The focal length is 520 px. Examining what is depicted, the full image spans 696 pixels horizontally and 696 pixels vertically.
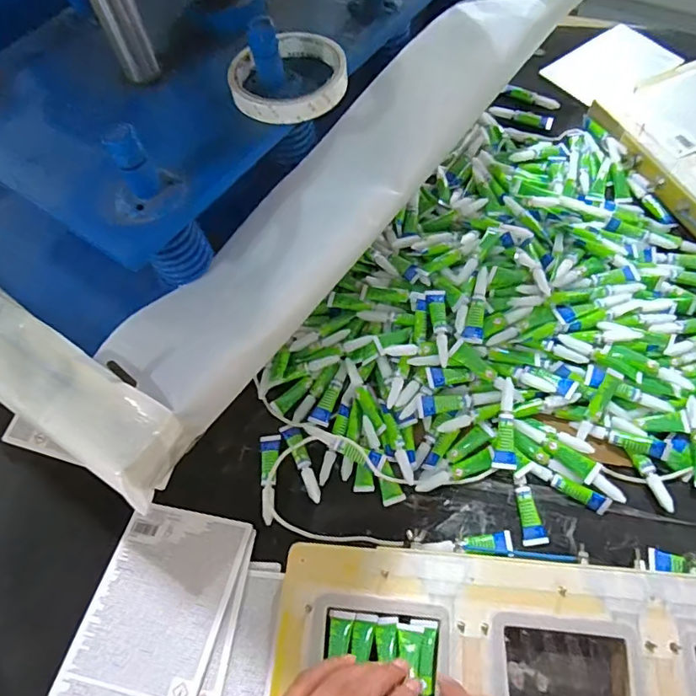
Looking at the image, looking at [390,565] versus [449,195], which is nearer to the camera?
[390,565]

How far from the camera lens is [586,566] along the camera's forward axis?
1.361ft

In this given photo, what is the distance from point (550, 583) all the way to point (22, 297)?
0.461 metres

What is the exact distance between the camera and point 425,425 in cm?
49.6

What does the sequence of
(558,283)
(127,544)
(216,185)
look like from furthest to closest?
(558,283), (127,544), (216,185)

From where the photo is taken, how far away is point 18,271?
413 millimetres

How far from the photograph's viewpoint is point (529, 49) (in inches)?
22.17

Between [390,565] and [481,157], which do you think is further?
[481,157]

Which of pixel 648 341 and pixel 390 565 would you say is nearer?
pixel 390 565

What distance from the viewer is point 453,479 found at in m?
0.470

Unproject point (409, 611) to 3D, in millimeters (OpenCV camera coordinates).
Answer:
(47, 204, 405)

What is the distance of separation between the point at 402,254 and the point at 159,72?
11.29 inches

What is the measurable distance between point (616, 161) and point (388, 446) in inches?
17.71

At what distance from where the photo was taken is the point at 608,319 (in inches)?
19.91

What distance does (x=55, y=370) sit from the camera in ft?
1.222

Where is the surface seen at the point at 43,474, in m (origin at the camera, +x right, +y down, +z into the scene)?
(-0.288, 0.120, 0.495)

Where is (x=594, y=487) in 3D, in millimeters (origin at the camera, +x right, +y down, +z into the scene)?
(214, 121, 454)

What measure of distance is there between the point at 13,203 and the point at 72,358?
0.619 feet

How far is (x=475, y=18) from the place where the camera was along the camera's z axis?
49.9 cm

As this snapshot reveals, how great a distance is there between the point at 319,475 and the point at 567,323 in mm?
280

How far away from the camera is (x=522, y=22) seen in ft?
1.732

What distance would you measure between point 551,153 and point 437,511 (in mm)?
449

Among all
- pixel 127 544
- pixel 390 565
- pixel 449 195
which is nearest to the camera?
pixel 390 565
